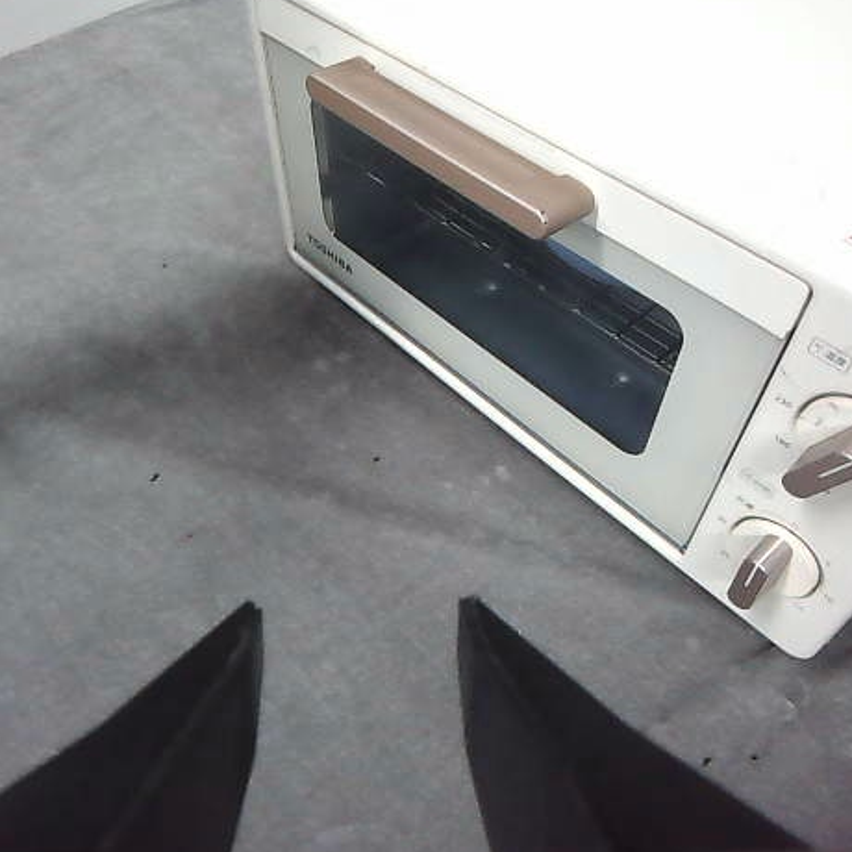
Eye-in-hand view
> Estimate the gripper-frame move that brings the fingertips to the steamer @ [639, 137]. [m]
0.098 m right, 0.061 m up and 0.202 m forward in the hand's frame.
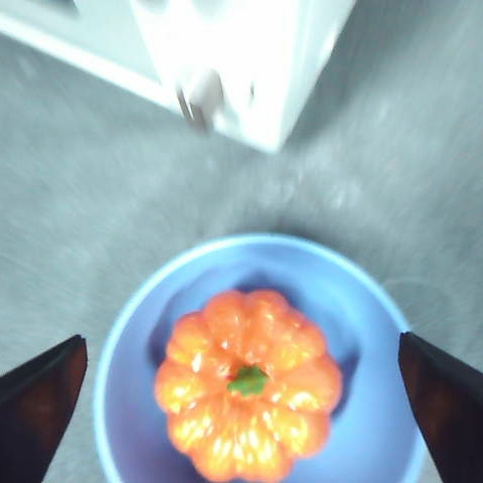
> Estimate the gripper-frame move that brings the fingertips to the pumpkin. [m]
0.002 m right, 0.050 m down and 0.045 m forward in the hand's frame.
